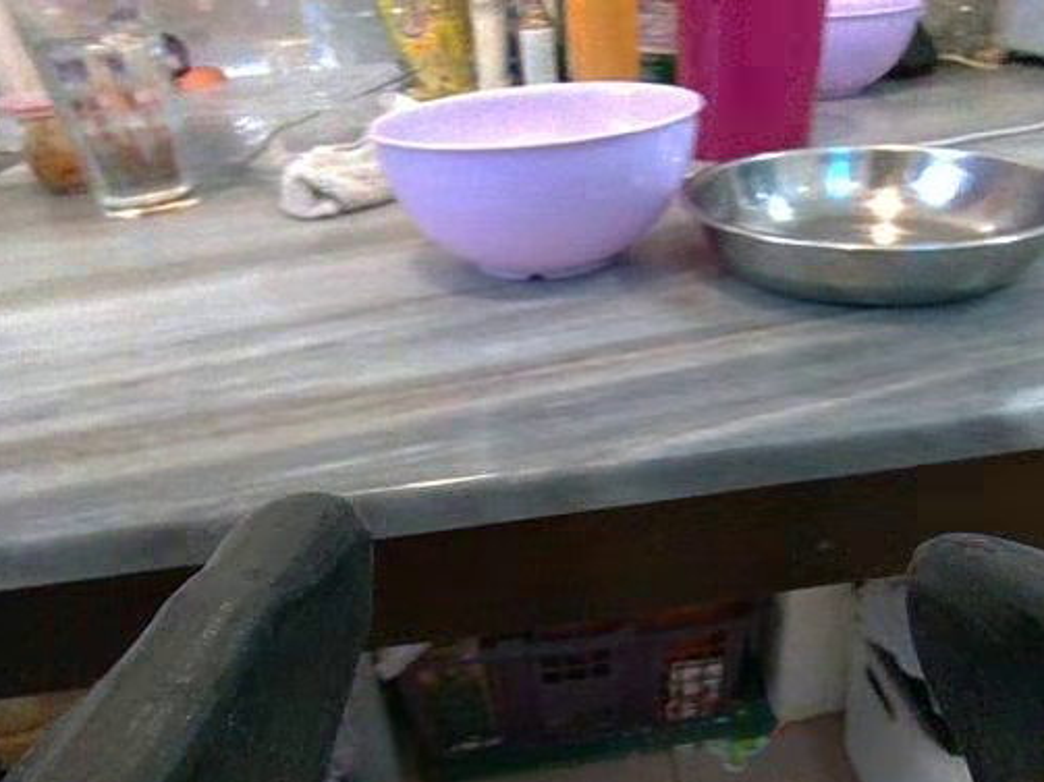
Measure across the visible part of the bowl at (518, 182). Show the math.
Physical size ~ 11.9 cm
Endpoints: (391, 188), (685, 175)
Size in the image = sqrt((685 - 391)**2 + (188 - 175)**2) = 294 px
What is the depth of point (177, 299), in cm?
38.5
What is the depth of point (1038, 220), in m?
0.350
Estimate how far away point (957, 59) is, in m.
0.782
